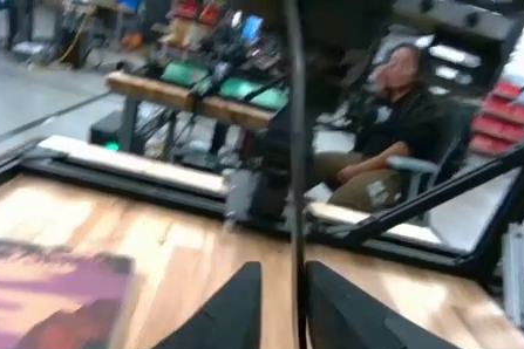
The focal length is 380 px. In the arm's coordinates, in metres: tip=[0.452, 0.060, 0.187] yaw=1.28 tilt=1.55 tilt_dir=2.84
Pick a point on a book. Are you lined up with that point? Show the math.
Book: pixel (28, 306)
Spot straight below the gripper: below the picture
Error right in the picture ~ -0.165 m
Error up in the picture ~ 0.175 m
Picture right, in the arm's axes = (cos(yaw), sin(yaw)) = (cos(1.28), sin(1.28)) = (0.287, 0.958)
Picture up, in the arm's axes = (-sin(yaw), cos(yaw)) = (-0.958, 0.287)
Move = error right * picture right + error up * picture up = -0.165 * (0.287, 0.958) + 0.175 * (-0.958, 0.287) = (-0.215, -0.108) m
Goal = tip + move = (0.452, 0.060) + (-0.215, -0.108) = (0.237, -0.048) m
Length of the move = sqrt((-0.215)**2 + (-0.108)**2) = 0.241 m
Lined up (within 0.02 m)? 0.241 >= 0.02, so no
